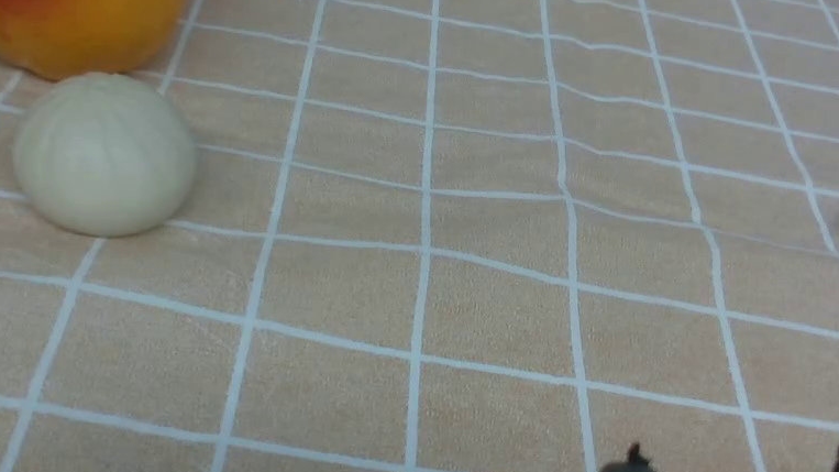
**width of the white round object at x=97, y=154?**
2.0 inches

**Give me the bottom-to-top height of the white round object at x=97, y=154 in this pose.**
1.4 inches

